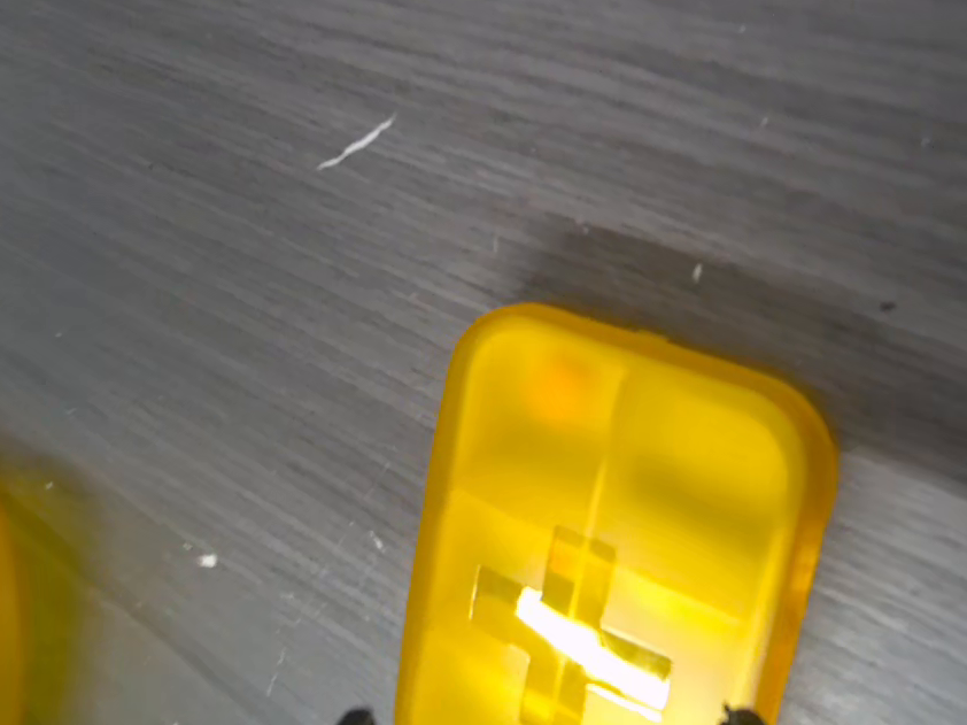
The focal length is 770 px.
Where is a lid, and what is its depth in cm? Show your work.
Location: (636, 472)
Edges: (413, 574), (785, 672)
Span in pixels = √((785 - 413)² + (672 - 574)²) = 385 px
Actual span ≈ 6.9 cm
Depth = focal length · actual span / span in pixels = 770 · 6.9 / 385 = 13.8 cm
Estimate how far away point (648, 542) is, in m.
0.127
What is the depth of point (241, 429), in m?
0.200
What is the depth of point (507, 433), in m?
0.138
